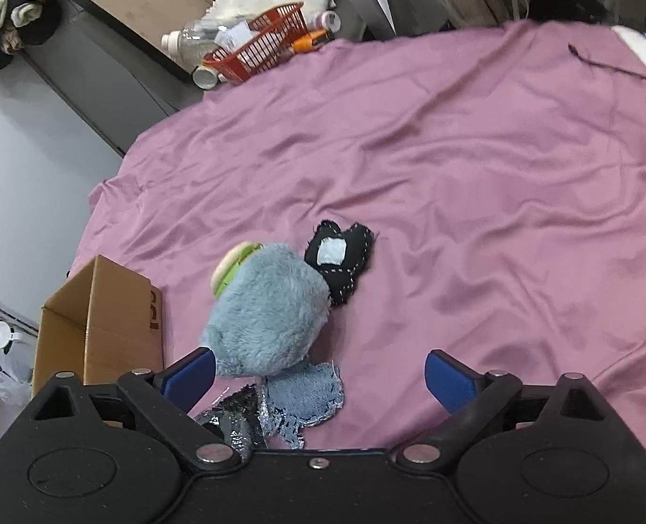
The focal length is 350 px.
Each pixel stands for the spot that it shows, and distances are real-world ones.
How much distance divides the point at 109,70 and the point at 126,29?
644 mm

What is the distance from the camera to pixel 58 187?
1.178 m

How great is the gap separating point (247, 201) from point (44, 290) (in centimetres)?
131.2

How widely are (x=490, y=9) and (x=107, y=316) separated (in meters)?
0.878

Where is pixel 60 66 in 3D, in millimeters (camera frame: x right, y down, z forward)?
(-1084, -818, 985)

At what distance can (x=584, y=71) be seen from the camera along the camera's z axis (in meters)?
0.273

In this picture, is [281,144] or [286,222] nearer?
[286,222]

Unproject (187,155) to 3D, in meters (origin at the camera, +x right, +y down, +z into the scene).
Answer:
(-0.203, -0.161, 0.489)

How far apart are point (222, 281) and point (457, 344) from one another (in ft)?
0.601

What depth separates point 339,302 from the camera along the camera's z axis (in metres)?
0.256

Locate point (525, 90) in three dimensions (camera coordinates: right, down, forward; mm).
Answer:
(212, -180, 293)

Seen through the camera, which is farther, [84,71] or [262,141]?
[84,71]

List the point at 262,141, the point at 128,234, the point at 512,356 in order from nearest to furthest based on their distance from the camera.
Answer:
1. the point at 512,356
2. the point at 262,141
3. the point at 128,234

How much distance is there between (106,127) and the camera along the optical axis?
1.323m

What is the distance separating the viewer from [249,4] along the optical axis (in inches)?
26.09

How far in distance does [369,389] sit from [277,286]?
9.0 cm

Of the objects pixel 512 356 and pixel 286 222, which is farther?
pixel 286 222

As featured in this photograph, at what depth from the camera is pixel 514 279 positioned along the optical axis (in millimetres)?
211

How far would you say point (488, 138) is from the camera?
0.918 feet

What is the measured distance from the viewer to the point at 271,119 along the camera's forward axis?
0.442m

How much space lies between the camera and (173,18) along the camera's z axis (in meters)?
0.682

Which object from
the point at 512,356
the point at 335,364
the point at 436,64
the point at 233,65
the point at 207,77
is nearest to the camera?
the point at 512,356

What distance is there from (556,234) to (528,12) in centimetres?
70.1
